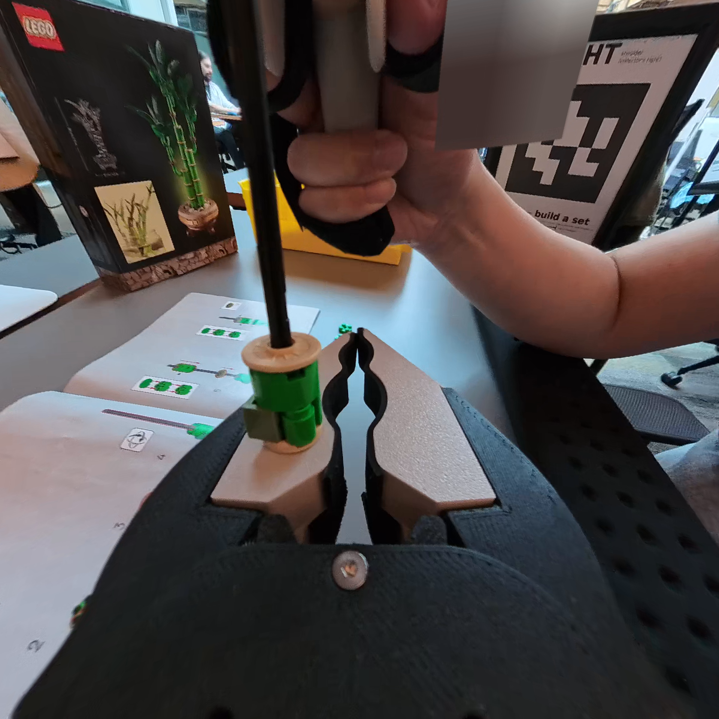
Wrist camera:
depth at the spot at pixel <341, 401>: 10.7 centimetres
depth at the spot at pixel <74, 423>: 21.6 centimetres
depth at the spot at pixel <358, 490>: 21.0 centimetres
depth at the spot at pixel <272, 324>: 6.6 centimetres
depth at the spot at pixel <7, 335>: 31.4 centimetres
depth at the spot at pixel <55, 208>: 243.8 centimetres
